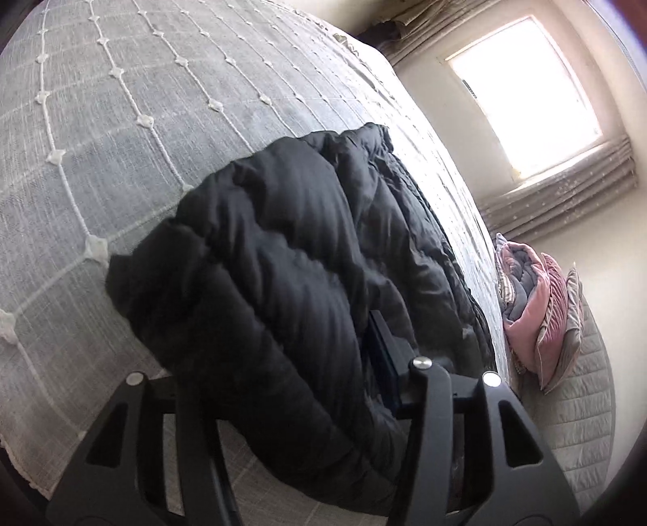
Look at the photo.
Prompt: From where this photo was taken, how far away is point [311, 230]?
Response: It's 4.4 inches away.

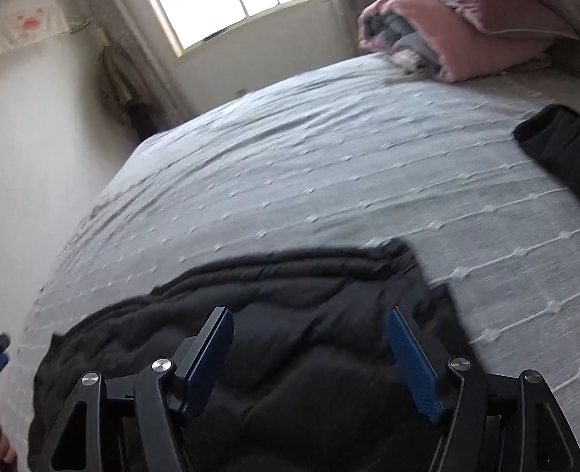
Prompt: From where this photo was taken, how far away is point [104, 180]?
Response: It's 69.1 inches away.

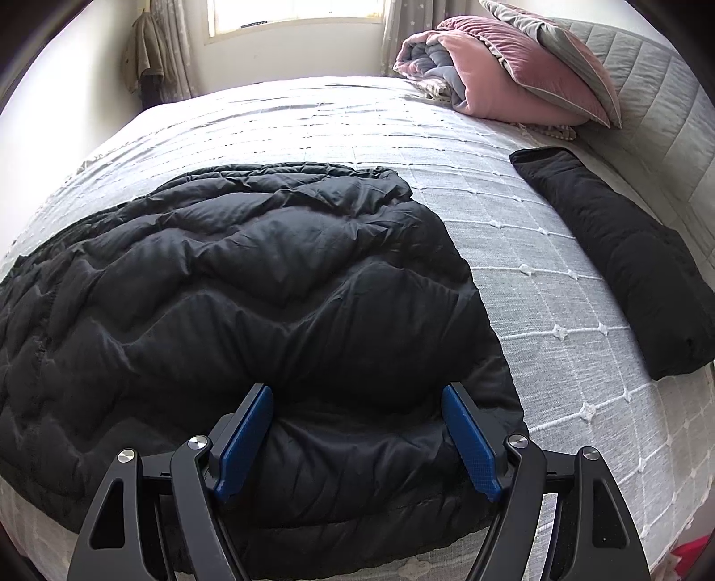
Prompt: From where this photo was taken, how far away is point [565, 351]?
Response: It's 7.2 inches away.

